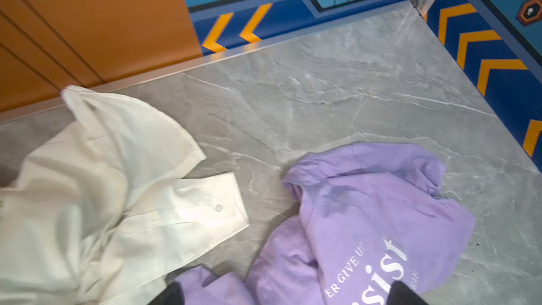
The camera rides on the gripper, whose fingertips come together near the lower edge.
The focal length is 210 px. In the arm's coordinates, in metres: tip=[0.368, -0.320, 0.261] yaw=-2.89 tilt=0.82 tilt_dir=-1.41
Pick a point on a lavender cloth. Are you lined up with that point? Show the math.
Lavender cloth: pixel (371, 232)
Where the gripper would land if it went straight down: (273, 268)
Error right in the picture: about 0.150 m
Error up in the picture: about 0.045 m
Picture right, in the arm's axes = (cos(yaw), sin(yaw)) = (cos(-2.89), sin(-2.89)) = (-0.969, -0.249)
Picture up, in the arm's axes = (-sin(yaw), cos(yaw)) = (0.249, -0.969)
Move = error right * picture right + error up * picture up = 0.150 * (-0.969, -0.249) + 0.045 * (0.249, -0.969) = (-0.134, -0.081) m
New position = tip + move = (0.368, -0.320) + (-0.134, -0.081) = (0.234, -0.401) m
Distance to move = sqrt((-0.134)^2 + (-0.081)^2) = 0.157 m
Lined up (within 0.02 m)? 0.157 >= 0.02, so no
